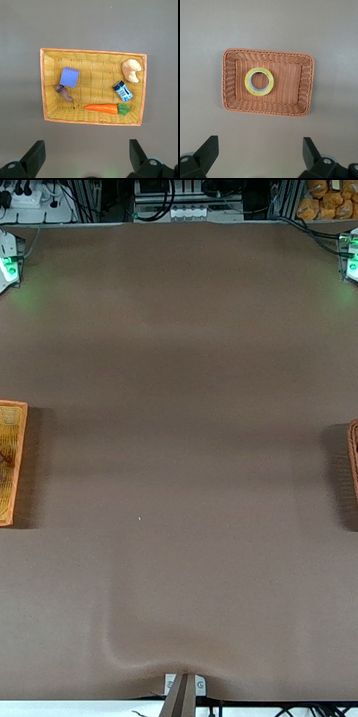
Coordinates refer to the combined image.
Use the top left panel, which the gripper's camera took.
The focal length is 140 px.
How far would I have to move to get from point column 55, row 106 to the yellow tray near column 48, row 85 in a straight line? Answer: 101 mm
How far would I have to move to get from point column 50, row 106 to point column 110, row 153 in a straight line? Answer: 345 mm
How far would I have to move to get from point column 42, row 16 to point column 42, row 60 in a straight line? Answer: 188 mm
